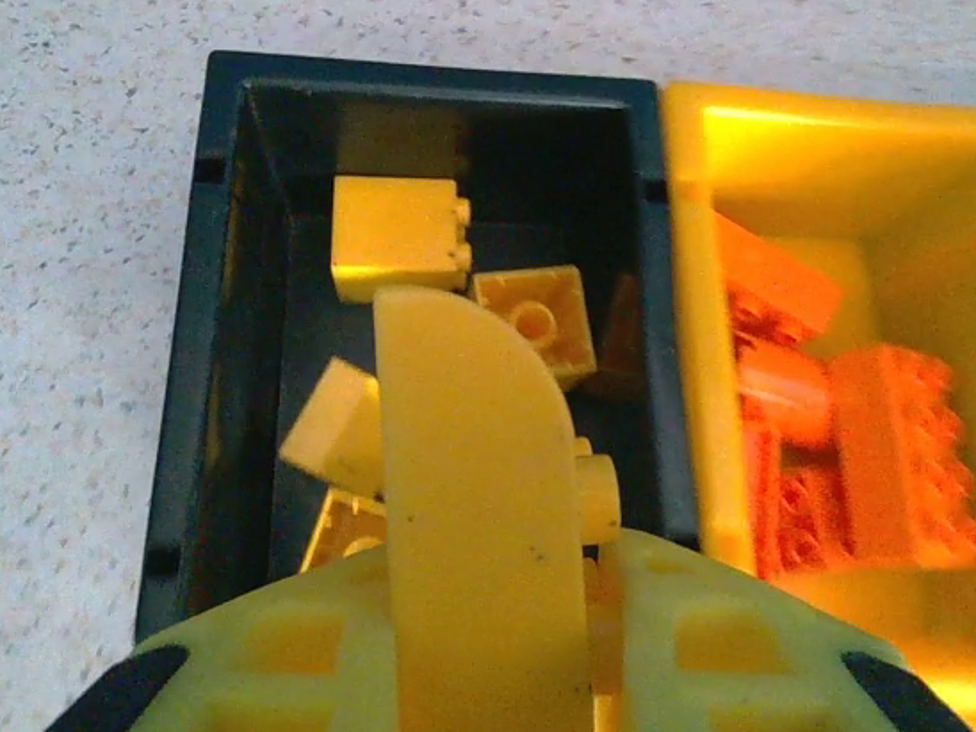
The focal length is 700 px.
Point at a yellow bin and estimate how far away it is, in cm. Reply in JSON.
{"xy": [930, 209], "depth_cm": 23.6}
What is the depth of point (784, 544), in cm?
21.3
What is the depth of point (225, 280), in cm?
16.3
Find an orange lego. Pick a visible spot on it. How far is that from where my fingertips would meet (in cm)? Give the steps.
Where the fingertips would meet: at (509, 574), depth ≈ 9.3 cm
Orange lego: at (782, 301), depth ≈ 22.6 cm
Forward = object depth - fingertip depth = 22.6 - 9.3 = 13.3 cm
Right of the fingertips ≈ 9.1 cm
Down from the fingertips ≈ -4.0 cm
Distance = √(forward² + right² + down²) = √(13.3² + 9.1² + (-4.0)²) = 16.6 cm
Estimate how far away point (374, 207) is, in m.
0.21
